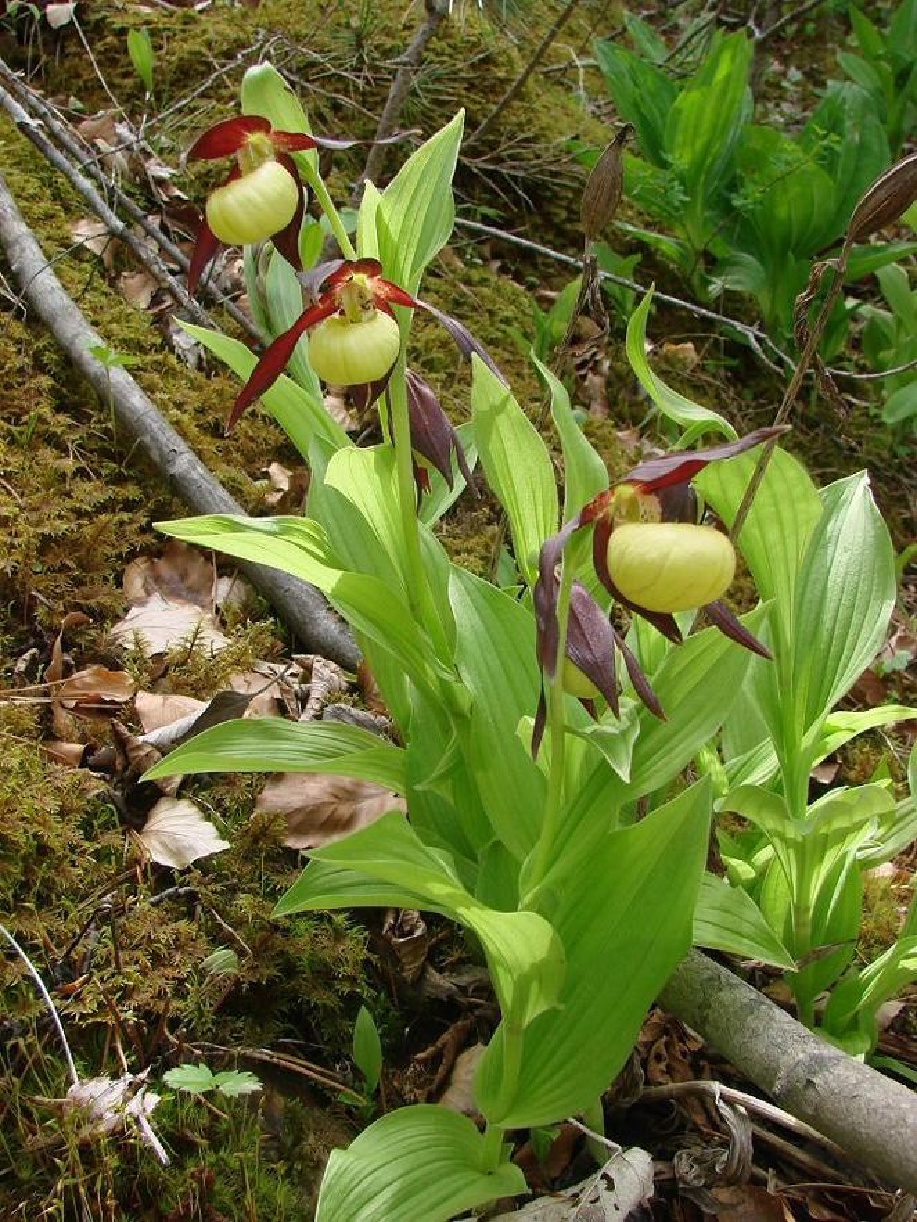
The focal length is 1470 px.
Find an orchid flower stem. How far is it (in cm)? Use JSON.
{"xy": [557, 740], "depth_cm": 35.4}
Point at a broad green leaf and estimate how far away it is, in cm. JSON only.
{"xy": [606, 962], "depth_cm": 37.5}
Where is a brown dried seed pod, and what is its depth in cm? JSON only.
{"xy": [604, 187], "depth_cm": 43.6}
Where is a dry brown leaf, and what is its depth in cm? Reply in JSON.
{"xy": [323, 805], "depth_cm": 48.7}
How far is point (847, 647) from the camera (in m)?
0.451
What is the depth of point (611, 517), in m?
0.331
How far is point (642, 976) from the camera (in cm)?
36.8
